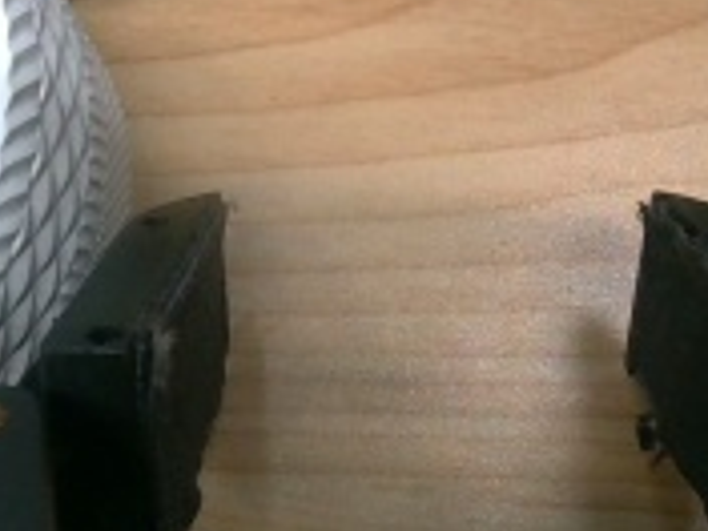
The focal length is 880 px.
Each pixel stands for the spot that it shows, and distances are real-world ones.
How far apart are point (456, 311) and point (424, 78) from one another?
38 mm

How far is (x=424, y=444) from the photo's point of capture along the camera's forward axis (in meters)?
0.10

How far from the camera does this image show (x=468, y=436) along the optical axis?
106 mm

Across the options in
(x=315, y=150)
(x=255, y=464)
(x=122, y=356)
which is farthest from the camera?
(x=315, y=150)

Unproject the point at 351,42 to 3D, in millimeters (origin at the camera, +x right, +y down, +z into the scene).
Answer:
(0, -35, 134)

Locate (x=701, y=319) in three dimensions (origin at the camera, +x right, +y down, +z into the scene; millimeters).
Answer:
(32, 5, 80)

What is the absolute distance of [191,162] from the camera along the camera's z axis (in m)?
0.12

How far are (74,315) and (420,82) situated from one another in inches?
2.88

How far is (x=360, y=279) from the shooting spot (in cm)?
11.5

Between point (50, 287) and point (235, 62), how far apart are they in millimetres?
65

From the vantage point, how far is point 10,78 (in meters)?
0.08

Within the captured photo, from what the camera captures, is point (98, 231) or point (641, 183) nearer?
point (98, 231)

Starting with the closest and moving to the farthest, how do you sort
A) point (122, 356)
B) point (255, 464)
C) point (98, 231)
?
1. point (122, 356)
2. point (98, 231)
3. point (255, 464)

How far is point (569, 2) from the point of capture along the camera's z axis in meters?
0.14

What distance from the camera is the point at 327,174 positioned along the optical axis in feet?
0.40

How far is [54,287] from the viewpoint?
77 millimetres

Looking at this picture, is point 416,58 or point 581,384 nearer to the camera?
point 581,384

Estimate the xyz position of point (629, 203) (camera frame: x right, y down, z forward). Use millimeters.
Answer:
(38, -9, 120)

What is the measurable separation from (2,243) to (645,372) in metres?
0.07

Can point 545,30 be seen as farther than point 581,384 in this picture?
Yes

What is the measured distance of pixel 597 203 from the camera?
0.12 m

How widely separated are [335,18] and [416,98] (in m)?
0.02

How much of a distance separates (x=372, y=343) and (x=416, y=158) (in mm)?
29
